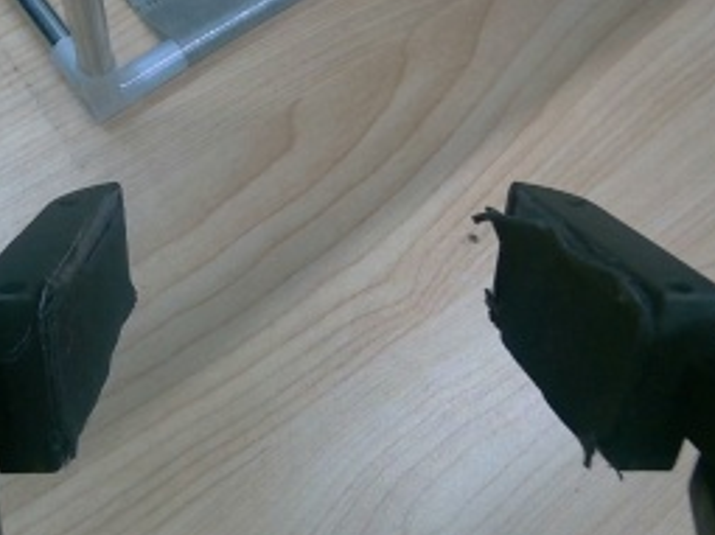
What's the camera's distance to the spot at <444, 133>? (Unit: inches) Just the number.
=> 8.6
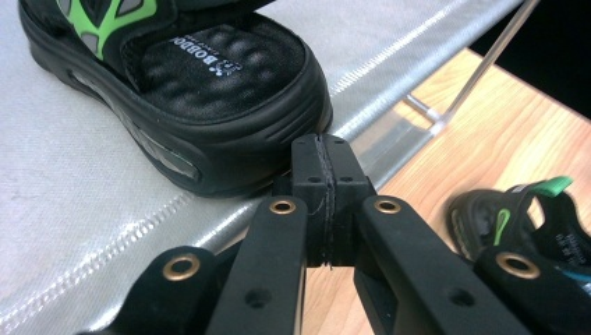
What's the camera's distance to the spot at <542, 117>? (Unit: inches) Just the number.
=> 15.2
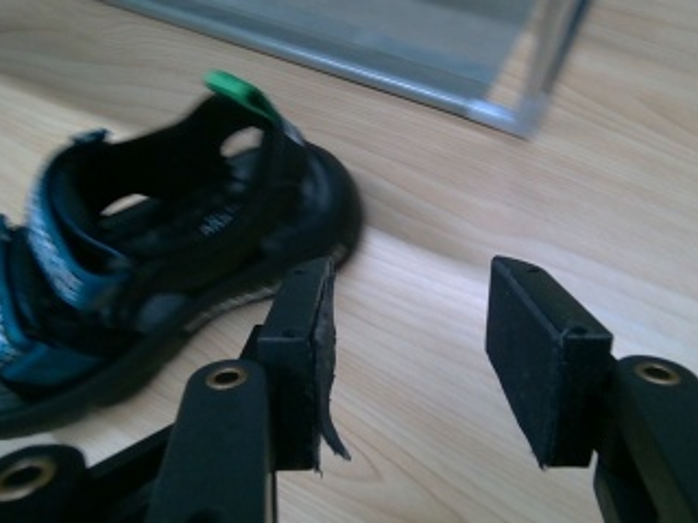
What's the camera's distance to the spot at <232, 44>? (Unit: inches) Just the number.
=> 12.1
